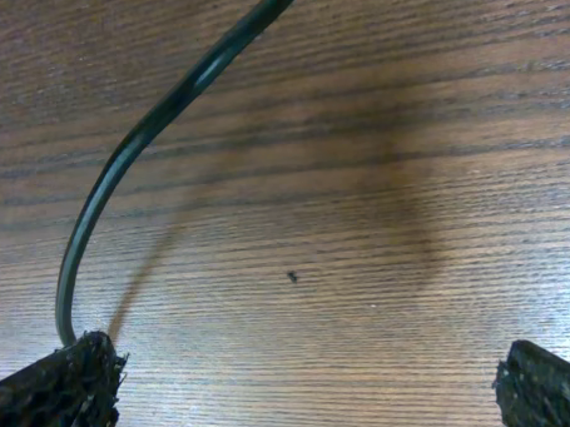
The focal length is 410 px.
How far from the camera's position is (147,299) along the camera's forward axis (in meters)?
0.16

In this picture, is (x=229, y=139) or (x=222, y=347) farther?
(x=222, y=347)

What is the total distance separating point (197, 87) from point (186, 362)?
10.4 cm

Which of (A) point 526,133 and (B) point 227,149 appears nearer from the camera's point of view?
(A) point 526,133

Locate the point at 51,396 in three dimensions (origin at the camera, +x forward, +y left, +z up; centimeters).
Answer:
(7.6, 4.2, -3.3)

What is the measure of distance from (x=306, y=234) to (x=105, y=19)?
97 millimetres

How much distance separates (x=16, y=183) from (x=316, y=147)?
0.12 m

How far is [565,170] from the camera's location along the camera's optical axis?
10.5cm

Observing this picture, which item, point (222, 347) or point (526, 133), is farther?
point (222, 347)

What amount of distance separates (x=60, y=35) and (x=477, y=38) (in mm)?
136

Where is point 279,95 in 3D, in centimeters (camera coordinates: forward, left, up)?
(12.5, 0.1, 3.6)

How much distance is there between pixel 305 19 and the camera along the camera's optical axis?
0.383 ft

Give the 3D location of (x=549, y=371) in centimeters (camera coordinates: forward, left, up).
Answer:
(7.4, -5.0, -3.0)

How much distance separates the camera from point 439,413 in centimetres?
13.4

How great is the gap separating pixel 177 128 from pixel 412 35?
0.262 ft

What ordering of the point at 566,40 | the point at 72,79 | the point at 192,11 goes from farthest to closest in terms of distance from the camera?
the point at 72,79 → the point at 192,11 → the point at 566,40

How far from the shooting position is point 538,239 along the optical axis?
111mm

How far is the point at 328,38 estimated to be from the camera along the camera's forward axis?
11.6 centimetres

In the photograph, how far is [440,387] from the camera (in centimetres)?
13.2

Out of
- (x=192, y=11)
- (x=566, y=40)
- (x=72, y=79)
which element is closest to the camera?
(x=566, y=40)

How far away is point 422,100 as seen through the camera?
0.11m

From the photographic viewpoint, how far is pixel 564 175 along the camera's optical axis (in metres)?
0.10

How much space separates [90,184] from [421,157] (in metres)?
0.12
